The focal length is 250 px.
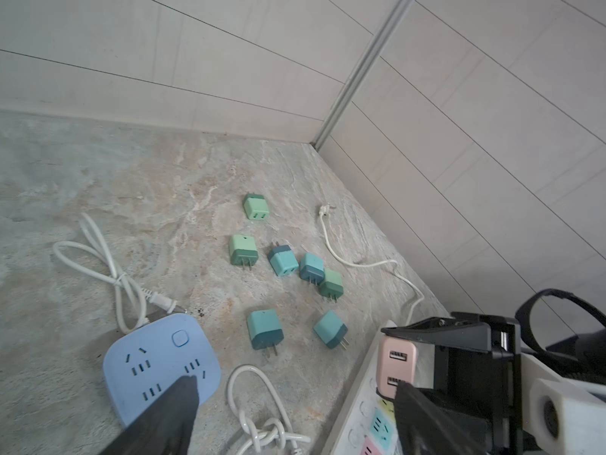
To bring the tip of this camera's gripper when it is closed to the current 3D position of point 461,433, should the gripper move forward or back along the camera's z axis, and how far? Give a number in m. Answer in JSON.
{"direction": "back", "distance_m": 0.024}

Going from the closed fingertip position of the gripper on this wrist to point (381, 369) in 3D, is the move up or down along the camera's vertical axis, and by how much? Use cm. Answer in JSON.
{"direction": "down", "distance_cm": 4.9}

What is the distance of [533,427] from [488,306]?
0.645 metres

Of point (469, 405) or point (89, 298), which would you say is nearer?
point (469, 405)

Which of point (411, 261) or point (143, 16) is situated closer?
point (143, 16)

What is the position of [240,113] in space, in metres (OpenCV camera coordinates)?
(-0.165, -0.275, 0.674)

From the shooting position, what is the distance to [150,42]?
456mm

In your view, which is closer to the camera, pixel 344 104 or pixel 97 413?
pixel 97 413

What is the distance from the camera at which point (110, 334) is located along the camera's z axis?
273mm

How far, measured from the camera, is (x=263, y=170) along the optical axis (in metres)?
0.643

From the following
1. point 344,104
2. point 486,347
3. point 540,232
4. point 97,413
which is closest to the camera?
point 486,347

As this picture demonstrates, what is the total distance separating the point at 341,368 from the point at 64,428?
1.111 ft

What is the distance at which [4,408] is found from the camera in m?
0.202

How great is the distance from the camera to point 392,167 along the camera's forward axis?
80.4 cm

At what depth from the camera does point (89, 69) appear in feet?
1.411

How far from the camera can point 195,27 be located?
0.483 meters

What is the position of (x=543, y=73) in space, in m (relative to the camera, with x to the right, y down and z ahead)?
(0.508, -0.302, 0.572)

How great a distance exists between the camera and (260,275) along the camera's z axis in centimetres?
43.6

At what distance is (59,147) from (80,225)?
0.543 feet

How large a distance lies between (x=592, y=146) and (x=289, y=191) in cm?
63.4

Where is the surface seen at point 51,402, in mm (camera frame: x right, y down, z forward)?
(-232, 150, 218)

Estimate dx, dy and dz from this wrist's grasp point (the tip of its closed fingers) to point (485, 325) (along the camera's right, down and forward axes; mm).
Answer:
(151, 19, 114)

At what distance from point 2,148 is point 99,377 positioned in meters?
0.334

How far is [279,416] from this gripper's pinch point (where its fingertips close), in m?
0.277

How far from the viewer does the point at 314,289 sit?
48.2cm

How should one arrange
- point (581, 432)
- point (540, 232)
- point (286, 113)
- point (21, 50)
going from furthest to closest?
point (286, 113) → point (540, 232) → point (21, 50) → point (581, 432)

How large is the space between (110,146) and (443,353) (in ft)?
1.855
